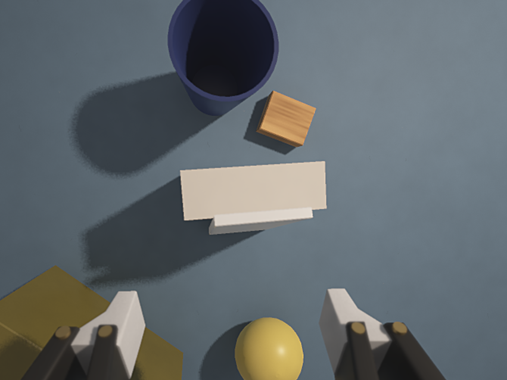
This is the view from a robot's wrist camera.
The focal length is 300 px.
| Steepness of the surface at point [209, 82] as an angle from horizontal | 0 degrees |
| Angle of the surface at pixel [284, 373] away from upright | 78 degrees |
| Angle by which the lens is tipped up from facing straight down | 11 degrees |
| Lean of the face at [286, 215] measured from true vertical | 78 degrees |
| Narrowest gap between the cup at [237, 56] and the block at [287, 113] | 26 mm |
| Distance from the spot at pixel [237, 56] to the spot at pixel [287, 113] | 70 mm |
